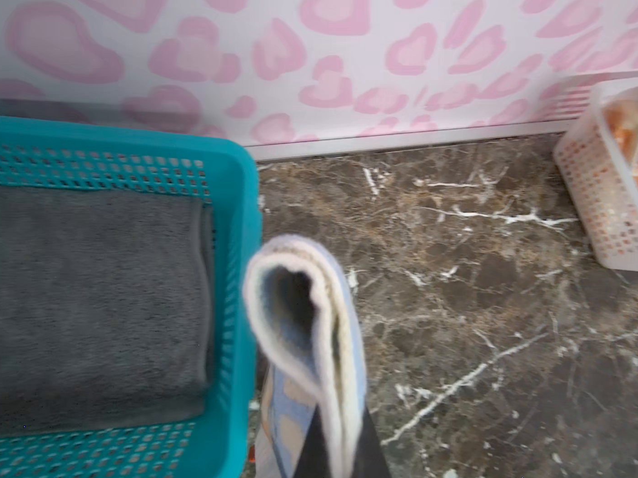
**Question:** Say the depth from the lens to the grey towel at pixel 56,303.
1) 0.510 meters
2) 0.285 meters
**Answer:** 2

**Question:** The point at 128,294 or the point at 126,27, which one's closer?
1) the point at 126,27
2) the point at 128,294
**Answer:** 1

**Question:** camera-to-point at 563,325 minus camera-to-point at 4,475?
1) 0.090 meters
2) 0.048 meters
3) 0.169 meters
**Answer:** 3

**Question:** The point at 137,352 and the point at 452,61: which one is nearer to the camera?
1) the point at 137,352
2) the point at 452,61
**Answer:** 1

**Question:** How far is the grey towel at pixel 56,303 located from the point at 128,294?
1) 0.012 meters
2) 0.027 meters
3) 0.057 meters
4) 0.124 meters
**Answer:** 3

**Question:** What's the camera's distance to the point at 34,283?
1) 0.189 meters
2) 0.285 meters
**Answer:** 2

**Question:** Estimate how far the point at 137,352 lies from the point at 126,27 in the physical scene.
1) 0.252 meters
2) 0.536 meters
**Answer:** 1

